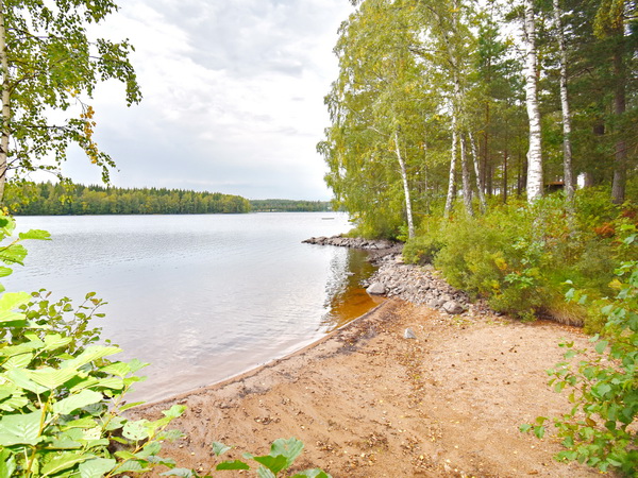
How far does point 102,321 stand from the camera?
1071 cm

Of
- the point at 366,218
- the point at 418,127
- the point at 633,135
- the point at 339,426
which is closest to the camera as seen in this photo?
the point at 339,426

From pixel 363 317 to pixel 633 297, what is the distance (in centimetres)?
761

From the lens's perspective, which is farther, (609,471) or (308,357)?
(308,357)

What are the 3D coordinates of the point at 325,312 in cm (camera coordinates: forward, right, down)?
(1081, 24, 260)

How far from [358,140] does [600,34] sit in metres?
10.8

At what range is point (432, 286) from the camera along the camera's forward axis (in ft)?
34.4

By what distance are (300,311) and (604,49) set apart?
1468cm

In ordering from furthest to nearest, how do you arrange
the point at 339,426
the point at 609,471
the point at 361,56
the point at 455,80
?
the point at 361,56 → the point at 455,80 → the point at 339,426 → the point at 609,471

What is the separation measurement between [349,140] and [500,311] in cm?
1340

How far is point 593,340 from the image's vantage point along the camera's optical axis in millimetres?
1780

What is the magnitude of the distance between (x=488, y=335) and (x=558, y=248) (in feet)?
9.59

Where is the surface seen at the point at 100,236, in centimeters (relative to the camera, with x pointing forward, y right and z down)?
(4175, -2973, -36)

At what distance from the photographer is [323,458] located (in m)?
3.83

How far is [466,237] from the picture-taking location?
29.4 ft

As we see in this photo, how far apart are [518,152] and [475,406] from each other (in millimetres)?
25107

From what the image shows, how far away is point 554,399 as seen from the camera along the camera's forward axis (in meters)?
4.41

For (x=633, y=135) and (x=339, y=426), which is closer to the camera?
(x=339, y=426)

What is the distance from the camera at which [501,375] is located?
529 centimetres

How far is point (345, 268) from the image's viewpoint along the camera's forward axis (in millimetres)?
18875

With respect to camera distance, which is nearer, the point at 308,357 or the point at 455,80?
the point at 308,357

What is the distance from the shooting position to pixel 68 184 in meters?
4.67

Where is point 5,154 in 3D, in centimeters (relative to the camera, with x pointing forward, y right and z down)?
(373, -380, -103)
